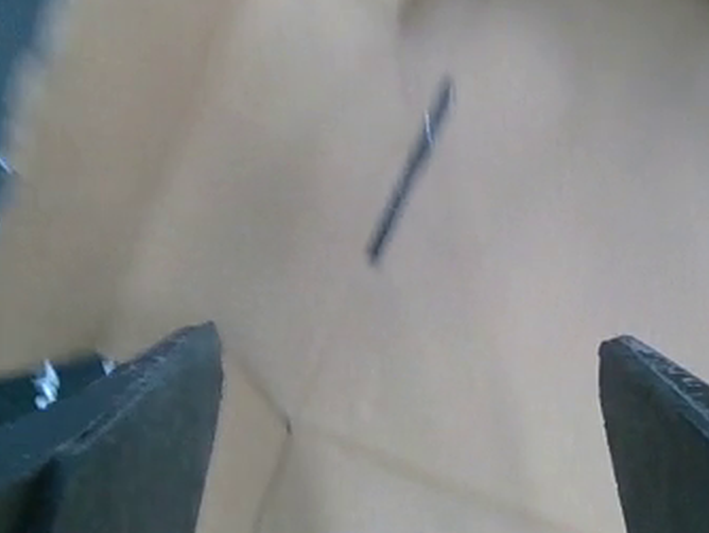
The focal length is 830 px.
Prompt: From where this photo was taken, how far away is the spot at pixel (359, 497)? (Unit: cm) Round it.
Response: 27

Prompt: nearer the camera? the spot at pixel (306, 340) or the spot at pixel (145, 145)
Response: spot at pixel (145, 145)

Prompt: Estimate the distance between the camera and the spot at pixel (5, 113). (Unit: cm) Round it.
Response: 30

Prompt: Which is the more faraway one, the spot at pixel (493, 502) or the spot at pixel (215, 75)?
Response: spot at pixel (493, 502)

